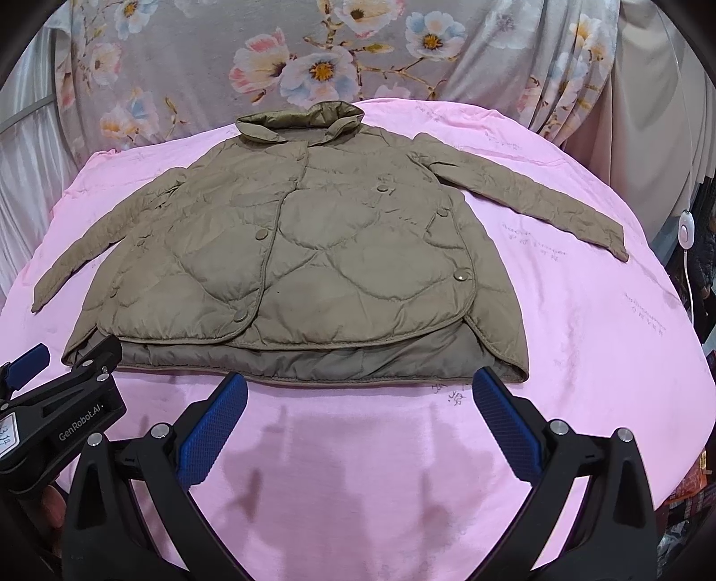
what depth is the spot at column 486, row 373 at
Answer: 10 centimetres
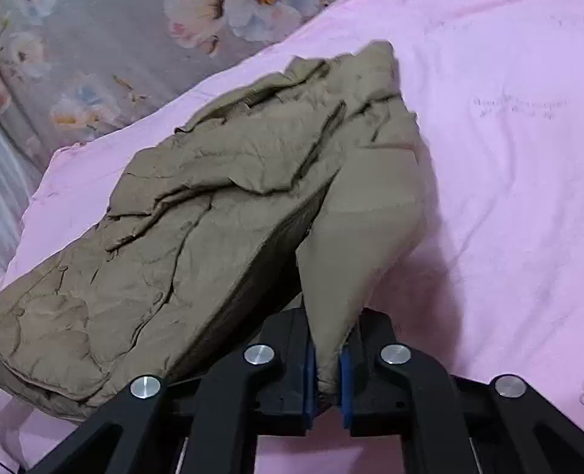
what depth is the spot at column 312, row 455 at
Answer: 18 centimetres
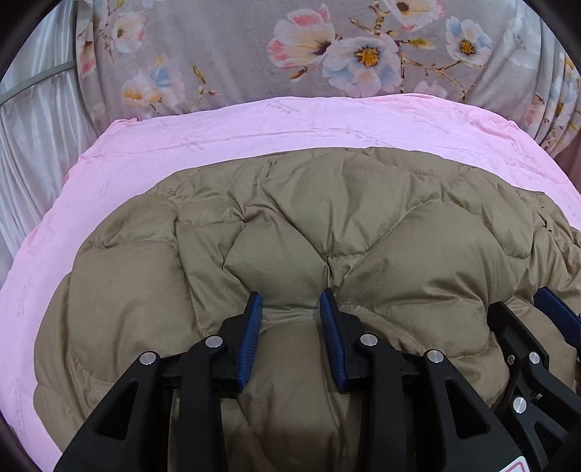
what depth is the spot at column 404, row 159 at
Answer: 14 centimetres
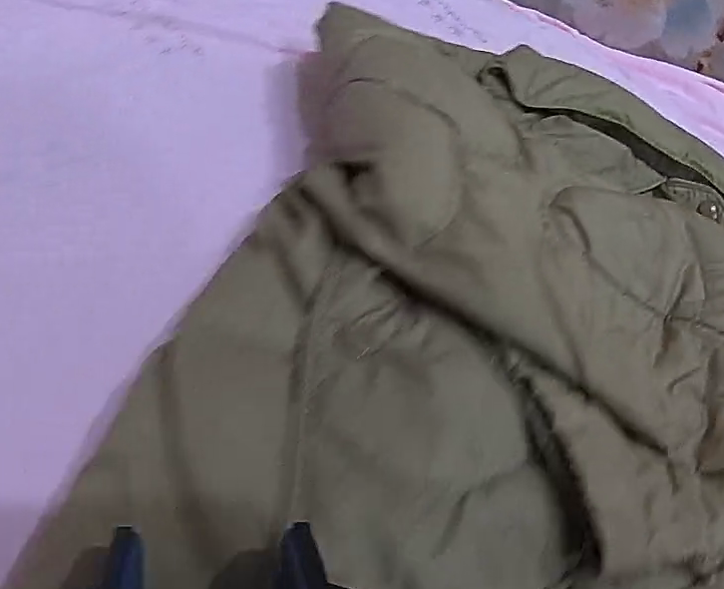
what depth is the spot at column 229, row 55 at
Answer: 35 centimetres
